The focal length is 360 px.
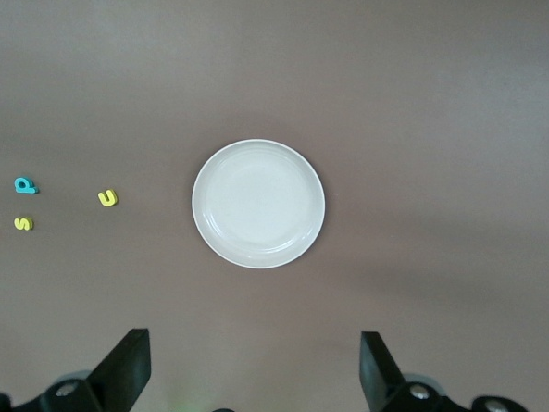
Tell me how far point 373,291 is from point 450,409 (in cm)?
50.1

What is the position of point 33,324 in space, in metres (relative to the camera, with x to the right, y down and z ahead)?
(-0.435, 0.214, 0.649)

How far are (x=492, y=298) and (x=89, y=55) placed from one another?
2.386 ft

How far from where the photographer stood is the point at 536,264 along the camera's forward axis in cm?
55.3

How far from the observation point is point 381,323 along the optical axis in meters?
0.597

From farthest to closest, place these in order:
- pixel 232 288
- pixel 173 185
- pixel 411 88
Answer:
1. pixel 232 288
2. pixel 173 185
3. pixel 411 88

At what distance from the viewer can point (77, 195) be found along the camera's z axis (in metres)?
0.579

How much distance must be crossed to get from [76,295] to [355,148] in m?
0.534

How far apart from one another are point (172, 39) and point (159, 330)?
47.8cm

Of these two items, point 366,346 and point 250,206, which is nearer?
point 366,346

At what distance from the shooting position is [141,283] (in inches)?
24.10

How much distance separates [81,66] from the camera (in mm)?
527

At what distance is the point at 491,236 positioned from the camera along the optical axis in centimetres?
54.6

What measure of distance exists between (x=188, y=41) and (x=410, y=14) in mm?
308

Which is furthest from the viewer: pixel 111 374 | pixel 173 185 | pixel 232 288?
pixel 232 288

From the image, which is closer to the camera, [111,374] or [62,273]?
[111,374]

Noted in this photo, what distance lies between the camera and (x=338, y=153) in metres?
0.532

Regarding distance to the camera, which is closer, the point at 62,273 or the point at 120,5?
the point at 120,5

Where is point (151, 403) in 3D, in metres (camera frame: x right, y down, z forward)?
(-0.234, 0.375, 0.677)

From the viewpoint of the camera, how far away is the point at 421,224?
0.550 m

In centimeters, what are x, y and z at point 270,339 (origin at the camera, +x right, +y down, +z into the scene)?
(-0.6, 23.2, 62.2)

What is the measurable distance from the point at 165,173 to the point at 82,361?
0.400m

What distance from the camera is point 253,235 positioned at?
1.871ft
